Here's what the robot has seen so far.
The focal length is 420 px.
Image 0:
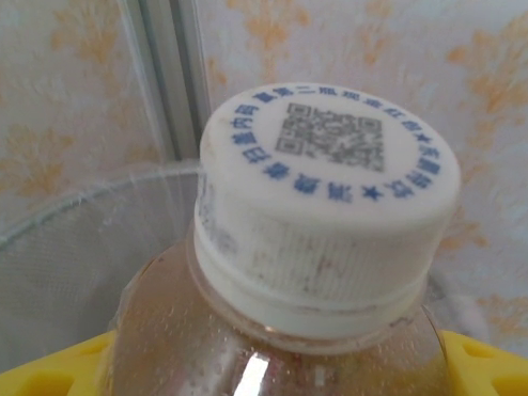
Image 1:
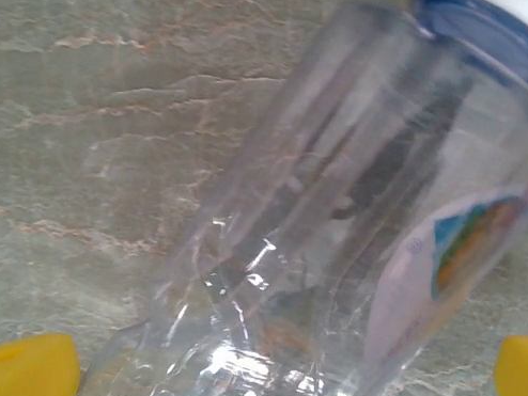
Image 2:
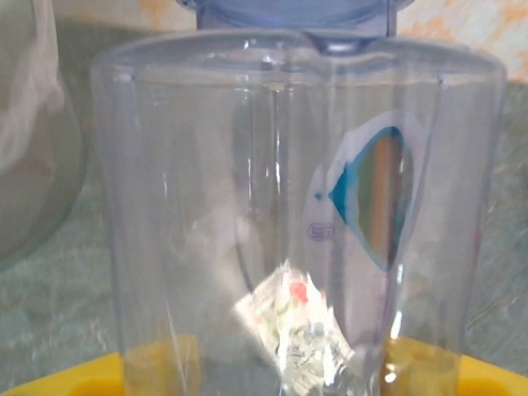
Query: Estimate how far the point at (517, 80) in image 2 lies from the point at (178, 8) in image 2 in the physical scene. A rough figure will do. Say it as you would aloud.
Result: Forty centimetres.
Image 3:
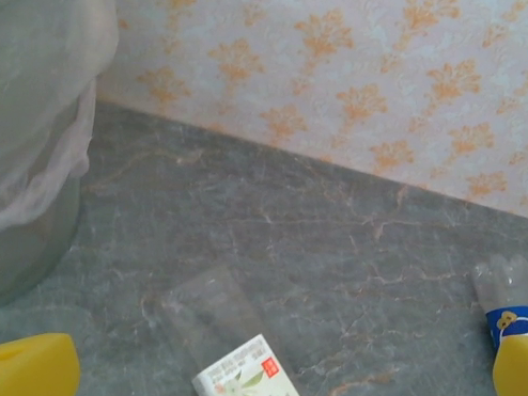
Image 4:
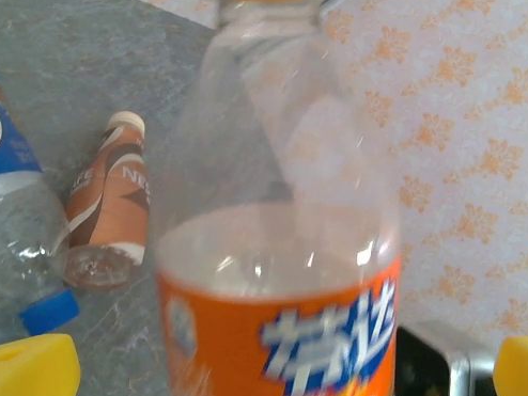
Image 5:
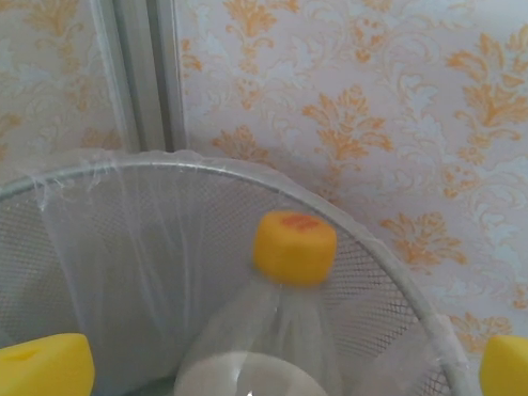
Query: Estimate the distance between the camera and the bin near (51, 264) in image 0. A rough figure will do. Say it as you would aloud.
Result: Twenty-five centimetres.
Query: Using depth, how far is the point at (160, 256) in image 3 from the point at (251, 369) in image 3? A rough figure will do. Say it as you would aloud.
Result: Fourteen centimetres.
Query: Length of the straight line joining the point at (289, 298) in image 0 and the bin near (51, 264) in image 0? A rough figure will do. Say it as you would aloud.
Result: Twenty-four centimetres.
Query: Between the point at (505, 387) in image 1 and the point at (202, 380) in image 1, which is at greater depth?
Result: The point at (202, 380) in image 1.
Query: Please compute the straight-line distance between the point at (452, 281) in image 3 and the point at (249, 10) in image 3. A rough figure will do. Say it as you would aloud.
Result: Thirty-eight centimetres.
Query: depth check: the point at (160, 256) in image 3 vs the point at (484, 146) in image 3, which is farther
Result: The point at (484, 146) in image 3.
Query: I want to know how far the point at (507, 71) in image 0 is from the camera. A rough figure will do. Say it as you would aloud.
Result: Twenty-one centimetres.
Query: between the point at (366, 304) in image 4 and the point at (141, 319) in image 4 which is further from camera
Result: The point at (141, 319) in image 4.
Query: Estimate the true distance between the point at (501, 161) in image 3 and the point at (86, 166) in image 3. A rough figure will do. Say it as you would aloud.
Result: Forty-seven centimetres.
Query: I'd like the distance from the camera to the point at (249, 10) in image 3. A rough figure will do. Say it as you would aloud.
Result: Thirty-nine centimetres.
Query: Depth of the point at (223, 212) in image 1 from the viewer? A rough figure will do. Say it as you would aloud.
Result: Twelve centimetres.
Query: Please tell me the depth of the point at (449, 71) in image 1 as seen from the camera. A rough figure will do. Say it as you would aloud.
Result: Ten centimetres.
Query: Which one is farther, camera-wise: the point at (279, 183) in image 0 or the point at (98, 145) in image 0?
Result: The point at (98, 145) in image 0.
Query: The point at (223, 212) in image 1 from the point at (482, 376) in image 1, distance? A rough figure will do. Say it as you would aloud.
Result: Nine centimetres.
